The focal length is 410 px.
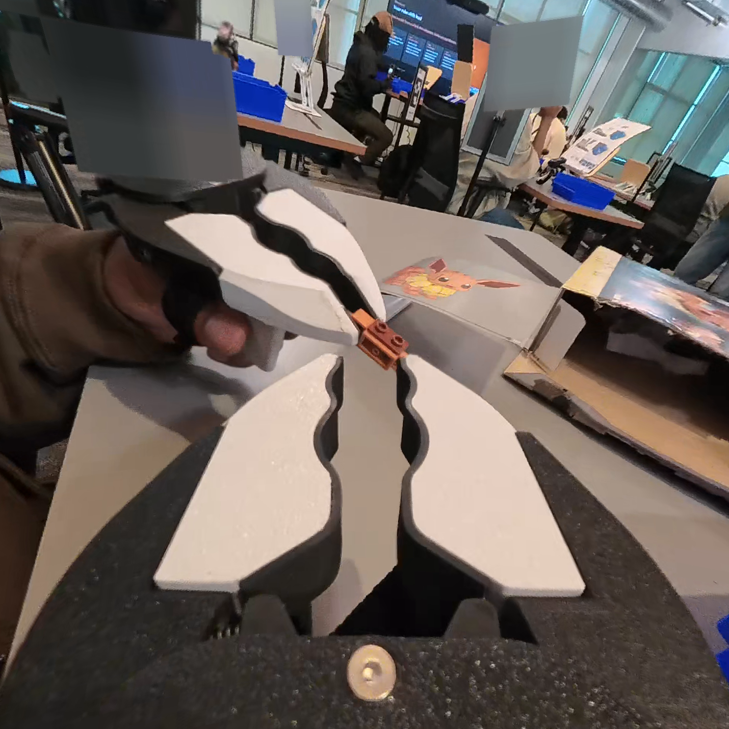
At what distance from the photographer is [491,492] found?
7.8 centimetres

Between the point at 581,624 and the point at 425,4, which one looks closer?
the point at 581,624

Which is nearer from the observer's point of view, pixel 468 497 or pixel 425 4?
pixel 468 497

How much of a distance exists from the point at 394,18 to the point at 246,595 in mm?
6654

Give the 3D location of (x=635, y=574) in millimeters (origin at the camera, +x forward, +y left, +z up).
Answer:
(63, -44, -34)

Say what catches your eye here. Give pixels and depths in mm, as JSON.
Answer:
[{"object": "torn cardboard box", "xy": [677, 374], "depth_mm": 486}]

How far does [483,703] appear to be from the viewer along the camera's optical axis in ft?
0.148

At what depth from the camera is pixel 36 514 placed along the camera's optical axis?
8.34 inches

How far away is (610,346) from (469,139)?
6.186ft

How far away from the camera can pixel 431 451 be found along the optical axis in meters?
0.088

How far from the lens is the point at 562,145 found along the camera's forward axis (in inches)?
115.29

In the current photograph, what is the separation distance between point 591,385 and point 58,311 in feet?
1.445

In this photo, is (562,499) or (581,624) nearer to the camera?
(581,624)

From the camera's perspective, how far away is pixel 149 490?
0.255 feet

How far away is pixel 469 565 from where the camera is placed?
64 mm

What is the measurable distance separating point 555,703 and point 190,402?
25.0cm

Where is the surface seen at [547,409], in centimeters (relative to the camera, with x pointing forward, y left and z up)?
(36.0, -16.3, -4.2)

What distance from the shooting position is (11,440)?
0.232m
